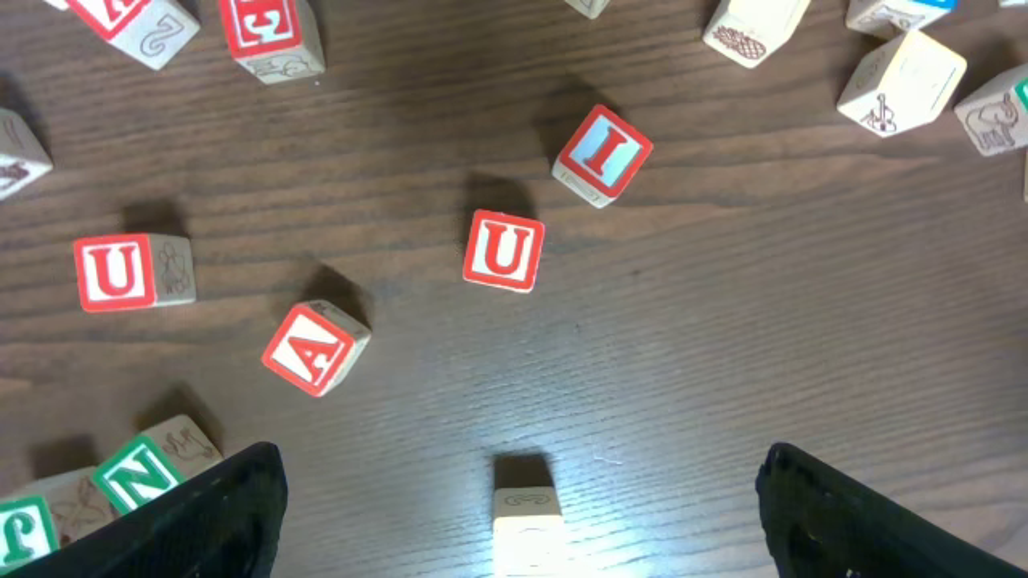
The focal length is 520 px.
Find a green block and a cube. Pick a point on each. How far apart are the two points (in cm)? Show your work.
Green block: pixel (137, 476), depth ≈ 21.5 cm
Cube: pixel (905, 81), depth ≈ 22.1 cm
Gap across the image ≈ 36.5 cm
Depth gap = 22.1 − 21.5 = 0.6 cm
Distance = √(gap across the image² + depth gap²) = √(36.5² + 0.6²) = 36.5 cm
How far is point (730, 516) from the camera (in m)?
0.257
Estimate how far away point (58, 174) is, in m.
0.238
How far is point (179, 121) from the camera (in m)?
0.239
